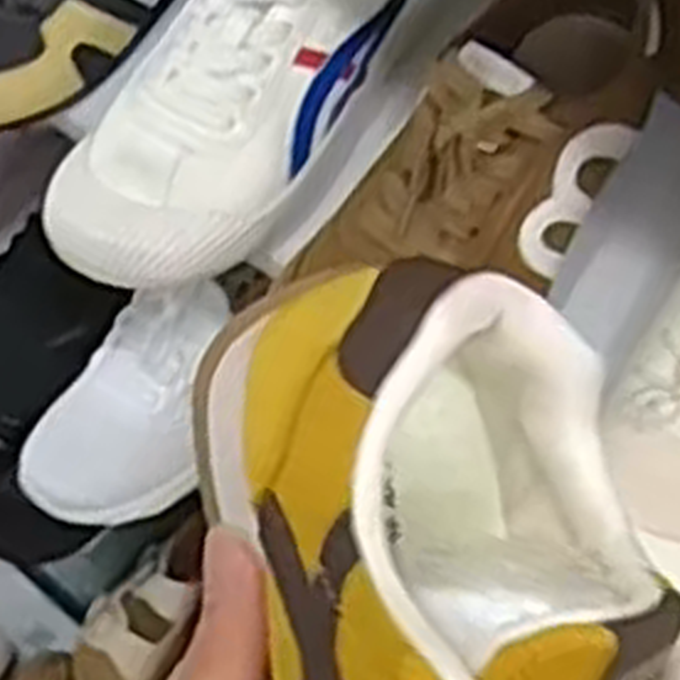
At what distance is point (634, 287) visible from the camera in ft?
2.033

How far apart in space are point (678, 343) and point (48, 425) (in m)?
0.506

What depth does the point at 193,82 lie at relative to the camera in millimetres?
615

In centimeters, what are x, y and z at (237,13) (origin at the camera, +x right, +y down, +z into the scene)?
(-4.4, -14.1, 61.4)

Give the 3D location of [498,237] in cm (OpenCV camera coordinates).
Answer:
(6.2, -4.0, 56.8)

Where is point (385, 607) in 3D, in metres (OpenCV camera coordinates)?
(0.008, 0.051, 0.272)

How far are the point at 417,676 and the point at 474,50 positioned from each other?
0.339m

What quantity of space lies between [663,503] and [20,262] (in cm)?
55.0

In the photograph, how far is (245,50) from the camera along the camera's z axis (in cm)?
61.2

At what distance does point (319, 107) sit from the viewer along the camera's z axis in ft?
2.050

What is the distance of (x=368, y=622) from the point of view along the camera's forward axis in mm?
275

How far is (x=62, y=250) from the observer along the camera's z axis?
614 mm

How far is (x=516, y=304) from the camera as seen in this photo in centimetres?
30.1

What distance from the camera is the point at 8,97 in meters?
0.654

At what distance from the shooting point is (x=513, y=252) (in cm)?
57.2
